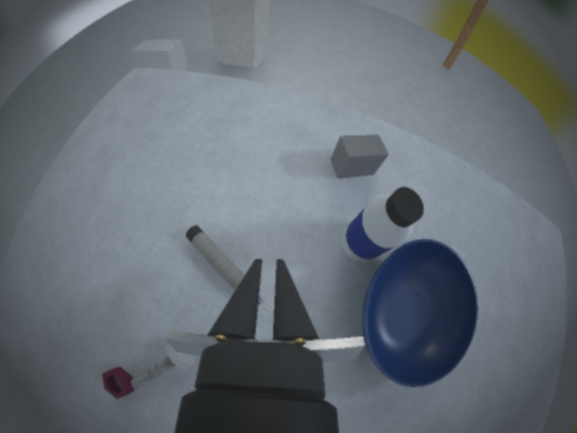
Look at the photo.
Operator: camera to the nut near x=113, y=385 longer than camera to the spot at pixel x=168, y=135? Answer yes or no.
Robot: No.
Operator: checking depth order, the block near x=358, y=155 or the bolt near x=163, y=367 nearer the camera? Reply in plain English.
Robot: Pretty sure it's the bolt.
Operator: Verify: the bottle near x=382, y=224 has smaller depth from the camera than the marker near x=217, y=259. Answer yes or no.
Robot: Yes.
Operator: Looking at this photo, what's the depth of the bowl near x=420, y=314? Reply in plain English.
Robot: It's about 8.8 inches away.
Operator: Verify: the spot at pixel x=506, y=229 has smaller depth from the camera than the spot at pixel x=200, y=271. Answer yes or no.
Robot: No.
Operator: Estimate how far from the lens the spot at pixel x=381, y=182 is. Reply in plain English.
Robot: I'd say 11.4 inches.
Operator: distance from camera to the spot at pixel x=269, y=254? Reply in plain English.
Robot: Looks like 9.4 inches.
